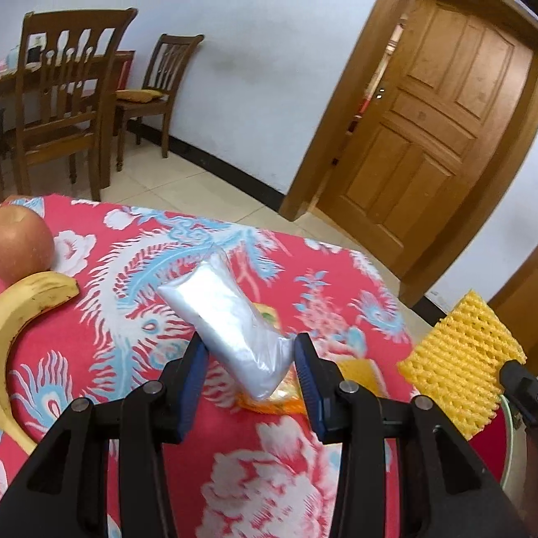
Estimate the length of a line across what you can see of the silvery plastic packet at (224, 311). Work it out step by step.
Real size ≈ 6.4 cm
Opposite edges: (190, 272), (283, 379)
Size in the image = √((283 − 190)² + (379 − 272)²) = 142 px
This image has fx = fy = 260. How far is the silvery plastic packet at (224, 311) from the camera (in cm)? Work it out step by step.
Distance from the camera = focal length × real size ÷ size in the image = 260 × 6.4 ÷ 142 = 11.7 cm
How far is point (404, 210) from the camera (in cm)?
130.0
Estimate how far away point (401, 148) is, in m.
1.165
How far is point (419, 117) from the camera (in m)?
1.005
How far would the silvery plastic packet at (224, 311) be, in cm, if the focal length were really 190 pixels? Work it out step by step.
Distance from the camera = focal length × real size ÷ size in the image = 190 × 6.4 ÷ 142 = 8.6 cm
